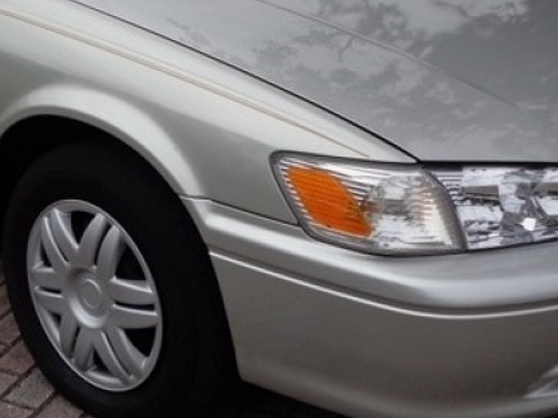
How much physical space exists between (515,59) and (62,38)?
1098 millimetres

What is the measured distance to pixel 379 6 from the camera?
2.81m

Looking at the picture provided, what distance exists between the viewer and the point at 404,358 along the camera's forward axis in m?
2.27

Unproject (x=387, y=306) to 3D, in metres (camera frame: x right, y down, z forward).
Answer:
(0.21, 0.19, 2.23)

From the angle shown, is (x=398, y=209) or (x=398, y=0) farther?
(x=398, y=0)

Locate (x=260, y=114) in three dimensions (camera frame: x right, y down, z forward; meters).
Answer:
(-0.04, -0.20, 2.32)

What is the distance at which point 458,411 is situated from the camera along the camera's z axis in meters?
2.36

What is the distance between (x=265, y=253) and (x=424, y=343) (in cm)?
37

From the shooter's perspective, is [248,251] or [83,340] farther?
[83,340]

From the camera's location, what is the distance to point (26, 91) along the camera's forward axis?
8.73ft

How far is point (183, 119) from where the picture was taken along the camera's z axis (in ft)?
7.82

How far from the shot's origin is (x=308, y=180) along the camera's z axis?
2.27 m

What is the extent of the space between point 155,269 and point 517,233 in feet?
2.63

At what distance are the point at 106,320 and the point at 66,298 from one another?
146 millimetres

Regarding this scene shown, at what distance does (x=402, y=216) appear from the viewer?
7.38ft

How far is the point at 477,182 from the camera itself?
228 centimetres

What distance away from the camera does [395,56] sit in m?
2.54

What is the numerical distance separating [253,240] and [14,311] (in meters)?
0.95

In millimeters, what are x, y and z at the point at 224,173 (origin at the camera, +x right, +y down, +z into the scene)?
(-119, -77, 2338)

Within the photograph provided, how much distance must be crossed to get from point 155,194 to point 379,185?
539 millimetres

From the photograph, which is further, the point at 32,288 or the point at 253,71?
the point at 32,288
